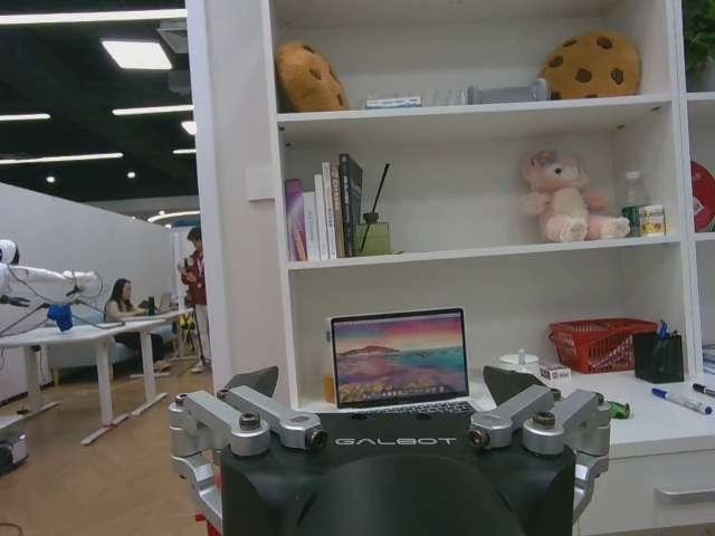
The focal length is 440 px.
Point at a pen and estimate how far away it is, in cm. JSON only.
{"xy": [682, 400], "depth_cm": 86.8}
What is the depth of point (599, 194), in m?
1.197
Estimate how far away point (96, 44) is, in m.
4.900
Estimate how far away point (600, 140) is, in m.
1.297
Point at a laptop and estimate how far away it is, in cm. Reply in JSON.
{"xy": [401, 360], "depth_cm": 97.5}
